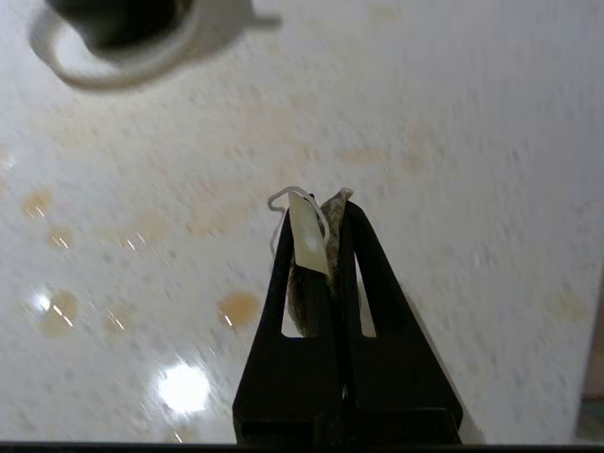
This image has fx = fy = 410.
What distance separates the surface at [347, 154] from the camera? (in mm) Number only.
191
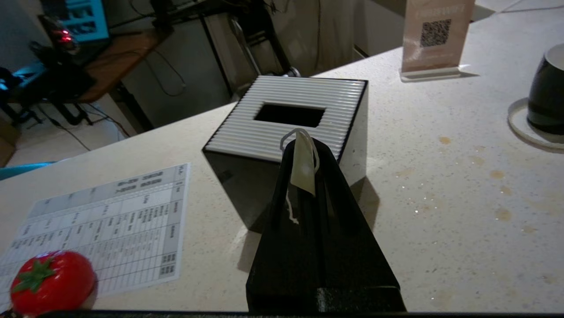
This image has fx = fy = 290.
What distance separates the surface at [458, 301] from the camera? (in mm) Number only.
278
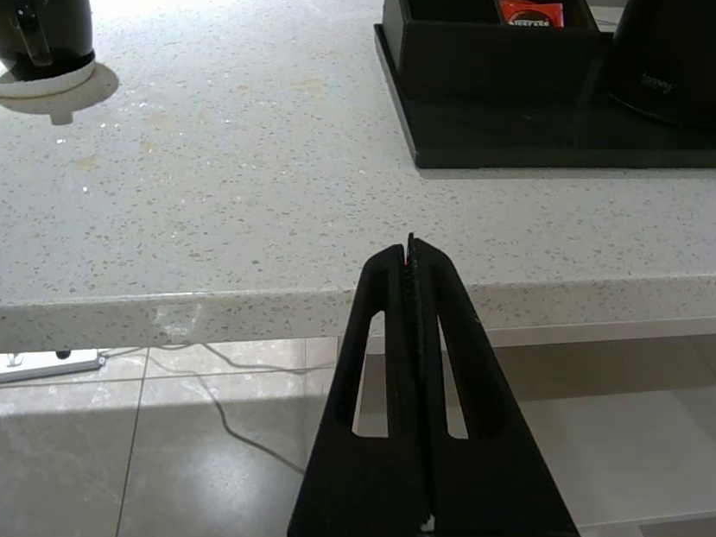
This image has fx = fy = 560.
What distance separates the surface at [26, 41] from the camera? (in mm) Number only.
396
